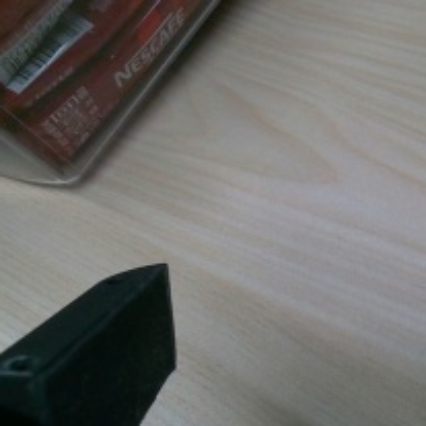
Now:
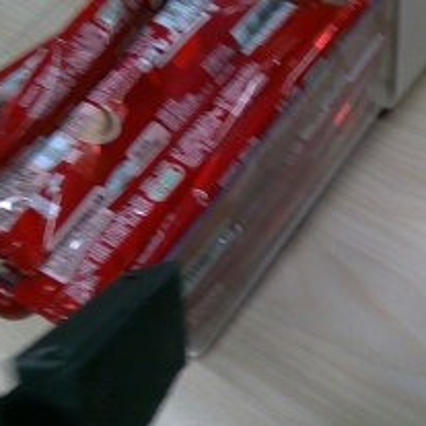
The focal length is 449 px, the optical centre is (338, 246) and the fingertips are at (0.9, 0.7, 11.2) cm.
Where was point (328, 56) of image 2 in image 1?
out of view
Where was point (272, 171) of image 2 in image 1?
out of view
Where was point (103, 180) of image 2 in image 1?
out of view
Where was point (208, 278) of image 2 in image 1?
[60, 70]
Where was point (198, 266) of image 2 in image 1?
[43, 48]
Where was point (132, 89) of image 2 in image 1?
out of view
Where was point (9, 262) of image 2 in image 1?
out of view
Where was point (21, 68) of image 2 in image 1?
out of view
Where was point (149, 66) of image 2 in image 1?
out of view
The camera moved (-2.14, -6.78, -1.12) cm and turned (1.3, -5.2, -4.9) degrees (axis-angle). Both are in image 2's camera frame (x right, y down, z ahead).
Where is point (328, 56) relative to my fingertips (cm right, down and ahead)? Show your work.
Match in image 1: out of view, so can't triangulate
Estimated depth ~ 15.4 cm
Right of the camera = (x - centre x) * depth / focal length = (328 - 338) * 15.4 / 449 = -0.3 cm
Down from the camera = (y - centre y) * depth / focal length = (56 - 246) * 15.4 / 449 = -6.5 cm
From the fingertips = (right, down, depth) - fingertips = (-0.3, -6.5, 15.4) - (0.9, 0.7, 11.2) = (-1.2, -7.2, 4.2) cm
Would the fingertips close on that exact spot? no
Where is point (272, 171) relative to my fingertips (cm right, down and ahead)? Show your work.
Match in image 1: out of view, so can't triangulate
Estimated depth ~ 15.8 cm
Right of the camera = (x - centre x) * depth / focal length = (272 - 338) * 15.8 / 449 = -2.3 cm
Down from the camera = (y - centre y) * depth / focal length = (171 - 246) * 15.8 / 449 = -2.6 cm
From the fingertips = (right, down, depth) - fingertips = (-2.3, -2.6, 15.8) - (0.9, 0.7, 11.2) = (-3.2, -3.3, 4.6) cm
Would the fingertips close on that exact spot? no
